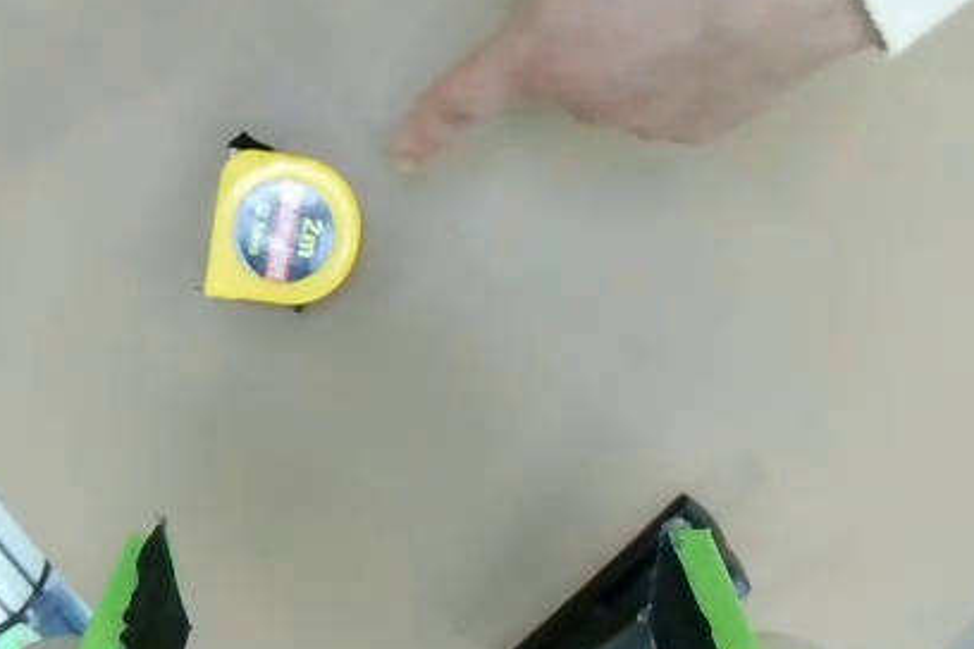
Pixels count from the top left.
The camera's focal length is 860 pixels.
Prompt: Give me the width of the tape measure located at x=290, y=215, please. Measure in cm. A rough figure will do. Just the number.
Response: 6

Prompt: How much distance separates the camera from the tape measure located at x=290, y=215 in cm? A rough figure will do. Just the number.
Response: 33

